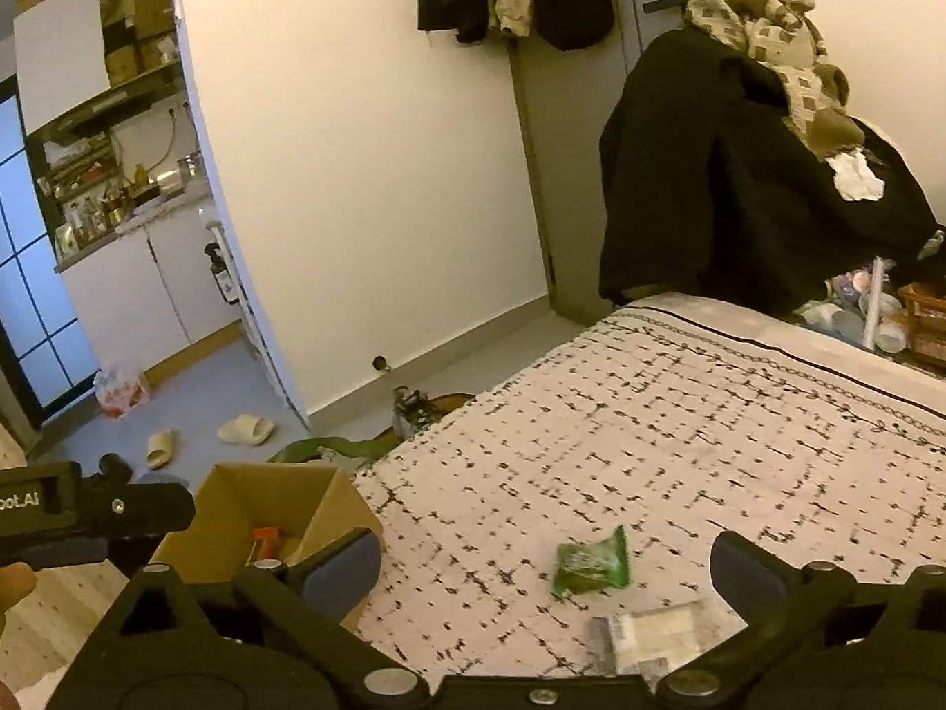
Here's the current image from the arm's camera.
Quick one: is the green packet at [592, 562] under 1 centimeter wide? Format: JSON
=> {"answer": false}
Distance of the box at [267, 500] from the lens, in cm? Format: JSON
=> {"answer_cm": 40.5}
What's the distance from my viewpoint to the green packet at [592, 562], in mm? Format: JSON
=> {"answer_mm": 345}
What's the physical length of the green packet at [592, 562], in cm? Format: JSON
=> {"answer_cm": 5.2}
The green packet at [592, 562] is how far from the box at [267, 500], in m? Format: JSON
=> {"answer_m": 0.285}
